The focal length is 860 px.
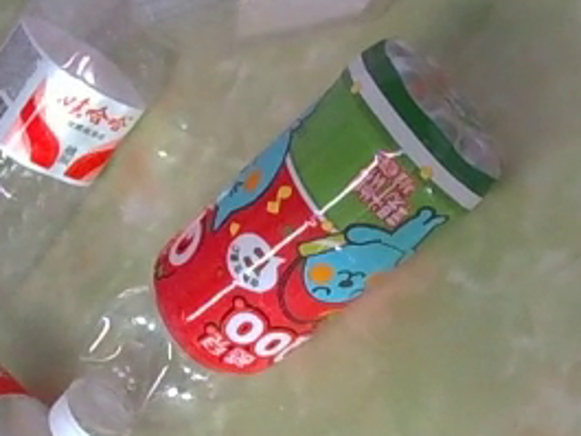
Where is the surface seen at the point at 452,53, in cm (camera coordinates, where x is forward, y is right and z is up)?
(32.6, 6.2, 6.2)

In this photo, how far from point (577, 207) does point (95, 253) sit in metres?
0.246

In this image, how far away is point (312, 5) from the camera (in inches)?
14.00

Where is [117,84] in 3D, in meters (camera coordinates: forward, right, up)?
(0.407, -0.079, 0.061)

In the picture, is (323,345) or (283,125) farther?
(283,125)

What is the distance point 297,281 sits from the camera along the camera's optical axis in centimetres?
28.1

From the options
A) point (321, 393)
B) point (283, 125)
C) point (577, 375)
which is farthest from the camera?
point (283, 125)

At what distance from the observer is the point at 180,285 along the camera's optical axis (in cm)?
30.0

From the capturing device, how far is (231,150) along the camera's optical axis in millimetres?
389

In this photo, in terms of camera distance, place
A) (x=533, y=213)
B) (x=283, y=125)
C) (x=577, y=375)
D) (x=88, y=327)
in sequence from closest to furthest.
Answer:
(x=577, y=375)
(x=533, y=213)
(x=283, y=125)
(x=88, y=327)

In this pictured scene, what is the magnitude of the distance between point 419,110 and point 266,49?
148 millimetres

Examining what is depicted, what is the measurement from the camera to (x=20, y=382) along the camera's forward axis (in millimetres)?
443

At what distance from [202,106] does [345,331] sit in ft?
0.467

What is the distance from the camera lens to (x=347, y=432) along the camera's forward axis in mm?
310

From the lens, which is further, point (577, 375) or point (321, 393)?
point (321, 393)

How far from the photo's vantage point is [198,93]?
1.358ft

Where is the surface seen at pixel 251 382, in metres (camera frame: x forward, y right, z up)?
(0.346, -0.016, -0.067)

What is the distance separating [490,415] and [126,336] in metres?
0.174

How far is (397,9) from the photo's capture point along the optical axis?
1.144ft

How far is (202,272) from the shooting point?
0.964 ft

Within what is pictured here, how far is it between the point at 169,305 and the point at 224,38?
0.521 feet

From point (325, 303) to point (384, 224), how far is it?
3.7 centimetres

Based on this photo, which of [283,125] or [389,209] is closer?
[389,209]
